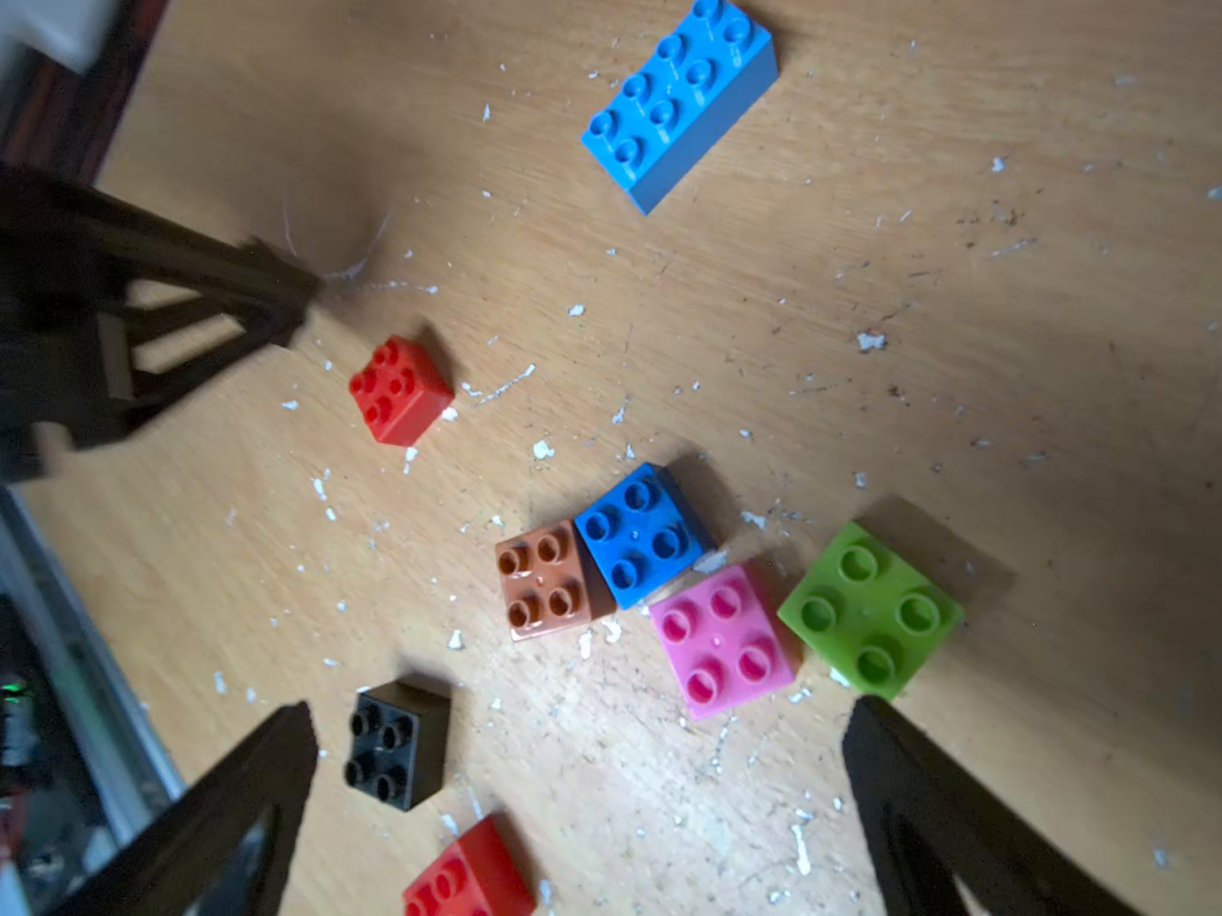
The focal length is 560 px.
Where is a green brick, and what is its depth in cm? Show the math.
Location: (870, 608)
Edge pixels: (827, 662), (910, 564)
Apparent size = √((910 − 827)² + (662 − 564)²) = 128 px
True size ≈ 3.1 cm
Depth = focal length × true size ÷ apparent size = 560 × 3.1 ÷ 128 = 13.6 cm
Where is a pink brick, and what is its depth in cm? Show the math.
Location: (723, 638)
Edge pixels: (670, 662), (773, 620)
Apparent size = √((773 − 670)² + (662 − 620)²) = 111 px
True size ≈ 3.1 cm
Depth = focal length × true size ÷ apparent size = 560 × 3.1 ÷ 111 = 15.6 cm
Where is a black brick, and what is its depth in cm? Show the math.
Location: (399, 748)
Edge pixels: (352, 739), (446, 750)
Apparent size = √((446 − 352)² + (750 − 739)²) = 95 px
True size ≈ 3.6 cm
Depth = focal length × true size ÷ apparent size = 560 × 3.6 ÷ 95 = 21.2 cm
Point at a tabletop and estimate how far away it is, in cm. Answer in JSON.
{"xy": [1051, 265], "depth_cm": 15.1}
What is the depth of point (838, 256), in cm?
17.7
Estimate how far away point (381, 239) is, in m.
0.277
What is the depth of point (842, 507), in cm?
16.6
